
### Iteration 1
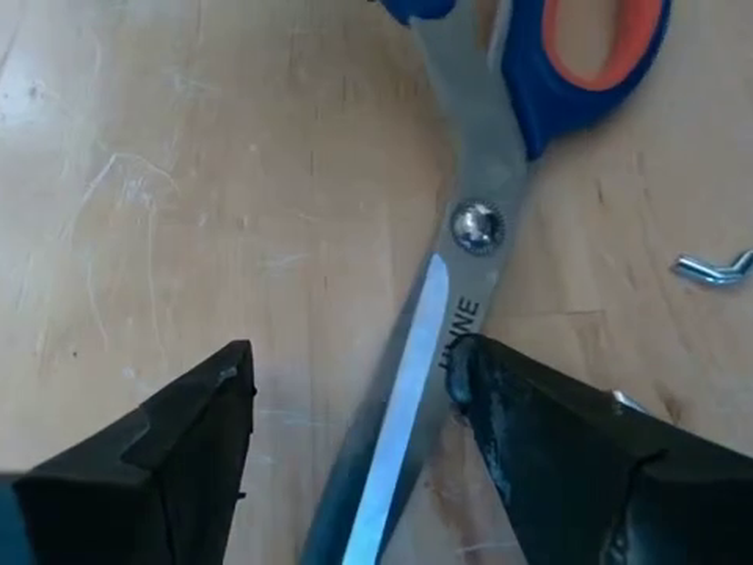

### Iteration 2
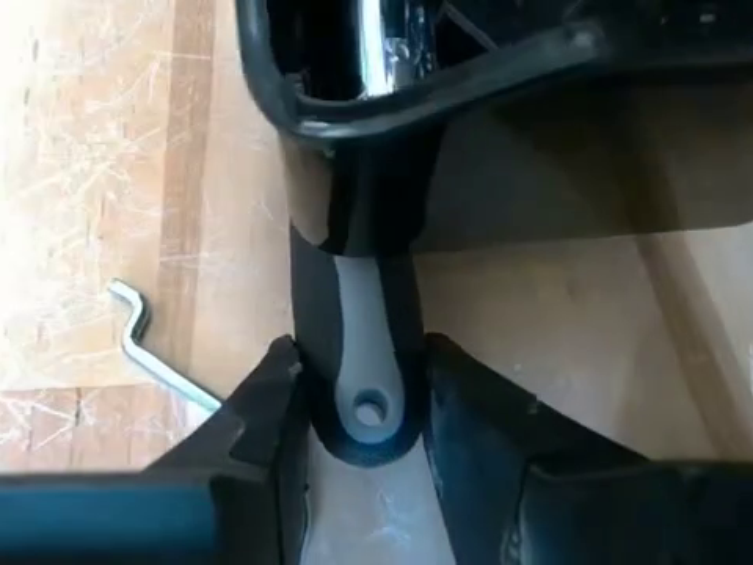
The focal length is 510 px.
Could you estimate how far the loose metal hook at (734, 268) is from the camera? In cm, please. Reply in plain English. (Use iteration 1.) The picture puts the loose metal hook at (734, 268) at a depth of 9.6 cm.
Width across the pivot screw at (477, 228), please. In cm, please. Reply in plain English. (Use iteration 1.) Side to side, the width of the pivot screw at (477, 228) is about 1.1 cm.
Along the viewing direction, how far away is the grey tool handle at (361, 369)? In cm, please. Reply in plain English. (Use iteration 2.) Looking through the camera, the grey tool handle at (361, 369) is about 8.9 cm away.
